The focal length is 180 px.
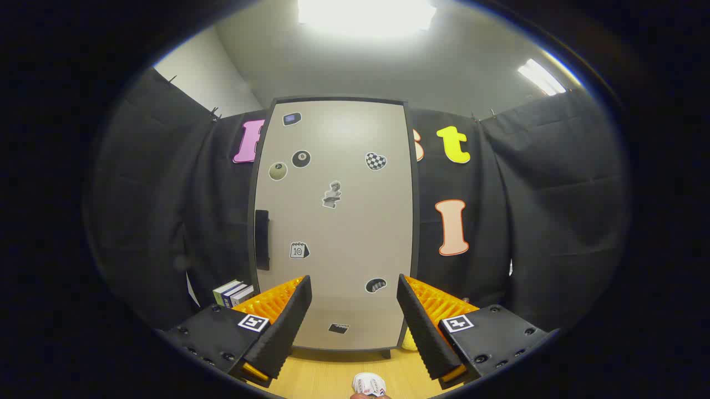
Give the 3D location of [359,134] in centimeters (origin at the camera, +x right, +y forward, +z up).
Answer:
(0.0, 40.3, 19.9)

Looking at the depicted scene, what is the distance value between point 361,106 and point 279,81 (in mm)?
2597

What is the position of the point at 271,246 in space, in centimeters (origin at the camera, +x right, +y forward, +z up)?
(-19.6, 36.2, -10.2)

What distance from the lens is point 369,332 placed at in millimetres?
365

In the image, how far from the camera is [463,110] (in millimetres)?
1806

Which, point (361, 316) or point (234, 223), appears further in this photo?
point (234, 223)

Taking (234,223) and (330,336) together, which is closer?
(330,336)

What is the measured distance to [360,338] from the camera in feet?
1.188

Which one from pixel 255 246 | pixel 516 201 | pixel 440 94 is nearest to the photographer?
pixel 255 246

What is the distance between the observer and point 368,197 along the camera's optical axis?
39.0 centimetres

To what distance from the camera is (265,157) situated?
382 millimetres

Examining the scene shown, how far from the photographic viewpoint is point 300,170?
385 mm

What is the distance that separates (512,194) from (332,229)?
1027 millimetres

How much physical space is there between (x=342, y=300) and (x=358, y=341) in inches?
6.81

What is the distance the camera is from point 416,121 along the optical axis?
0.954 m

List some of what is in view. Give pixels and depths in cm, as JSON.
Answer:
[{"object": "shoe cabinet door", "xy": [338, 221], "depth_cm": 38.1}]

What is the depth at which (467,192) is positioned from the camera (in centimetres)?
90.3

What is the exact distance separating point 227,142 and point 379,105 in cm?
104.5
